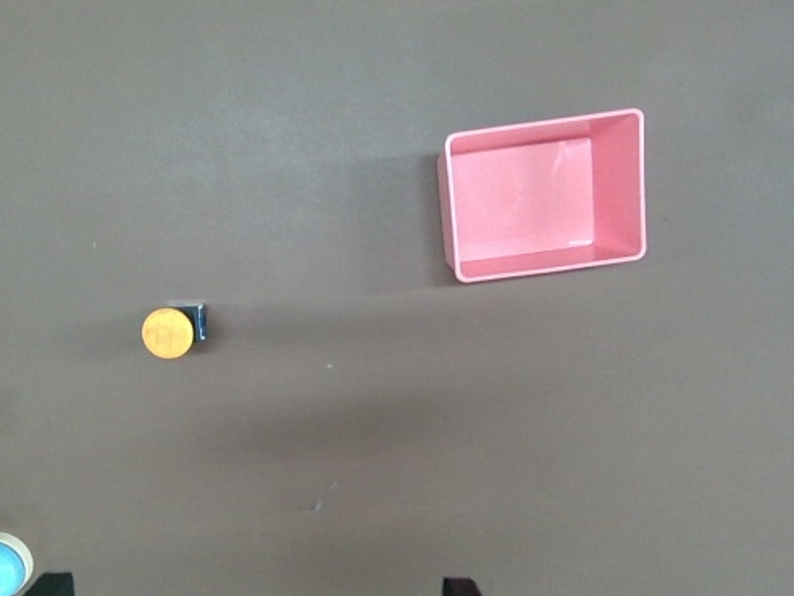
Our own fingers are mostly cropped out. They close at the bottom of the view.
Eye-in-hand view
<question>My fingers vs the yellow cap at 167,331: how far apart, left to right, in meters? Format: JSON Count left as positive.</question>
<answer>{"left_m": 0.092}</answer>
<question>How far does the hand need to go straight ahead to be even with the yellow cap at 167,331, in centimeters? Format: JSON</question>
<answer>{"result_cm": 32.1}</answer>
